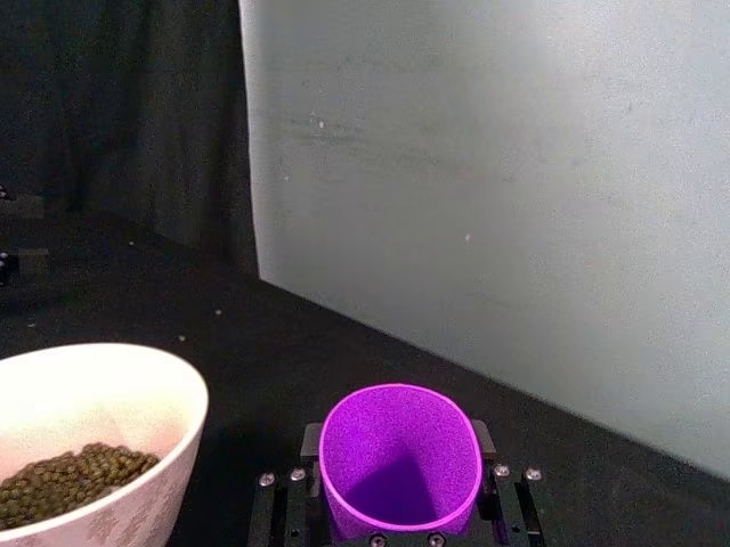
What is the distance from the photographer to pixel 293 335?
1.452 feet

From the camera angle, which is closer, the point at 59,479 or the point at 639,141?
the point at 59,479

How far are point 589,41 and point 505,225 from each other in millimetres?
252

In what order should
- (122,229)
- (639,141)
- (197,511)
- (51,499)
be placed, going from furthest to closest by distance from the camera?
(122,229)
(639,141)
(197,511)
(51,499)

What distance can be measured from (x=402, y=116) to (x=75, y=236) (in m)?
0.532

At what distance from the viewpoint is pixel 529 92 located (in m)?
0.601

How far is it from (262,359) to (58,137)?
614mm

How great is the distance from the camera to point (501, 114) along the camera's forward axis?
0.629 metres

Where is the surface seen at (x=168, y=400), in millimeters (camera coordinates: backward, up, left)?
(-253, -72, 111)

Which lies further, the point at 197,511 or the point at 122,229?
the point at 122,229

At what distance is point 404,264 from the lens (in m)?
0.789

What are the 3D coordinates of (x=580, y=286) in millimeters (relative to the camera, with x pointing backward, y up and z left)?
(-622, -17, -300)

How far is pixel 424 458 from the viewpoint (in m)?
0.162

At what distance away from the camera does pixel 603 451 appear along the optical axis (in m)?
0.331

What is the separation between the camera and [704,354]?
0.554 metres

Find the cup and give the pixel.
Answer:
[398, 475]

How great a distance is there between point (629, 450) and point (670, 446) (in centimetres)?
36.3

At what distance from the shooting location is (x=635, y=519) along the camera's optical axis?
0.280m
